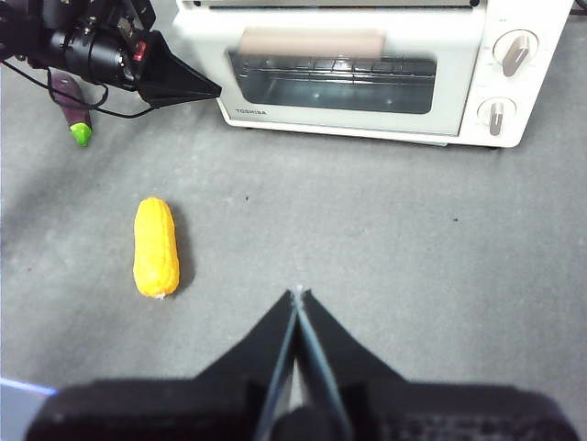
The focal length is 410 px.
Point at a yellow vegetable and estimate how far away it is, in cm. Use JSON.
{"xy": [156, 268], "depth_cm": 43.0}
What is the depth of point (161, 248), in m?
0.45
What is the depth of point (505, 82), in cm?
39.9
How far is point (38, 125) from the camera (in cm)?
64.8
